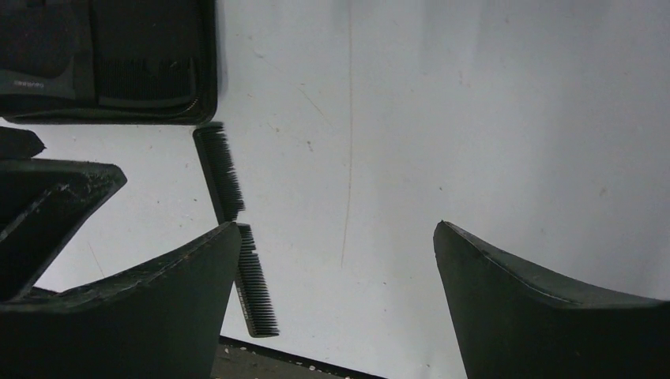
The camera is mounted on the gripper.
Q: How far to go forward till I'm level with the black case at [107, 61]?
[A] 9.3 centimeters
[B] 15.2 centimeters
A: B
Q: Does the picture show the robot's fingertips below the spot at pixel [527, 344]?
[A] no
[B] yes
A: A
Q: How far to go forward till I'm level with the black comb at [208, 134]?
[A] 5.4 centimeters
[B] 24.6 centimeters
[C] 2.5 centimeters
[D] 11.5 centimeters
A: D
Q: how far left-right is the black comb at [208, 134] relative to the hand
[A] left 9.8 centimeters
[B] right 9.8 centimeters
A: A
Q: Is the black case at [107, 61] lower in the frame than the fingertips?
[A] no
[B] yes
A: A
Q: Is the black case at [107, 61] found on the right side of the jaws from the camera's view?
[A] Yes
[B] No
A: B
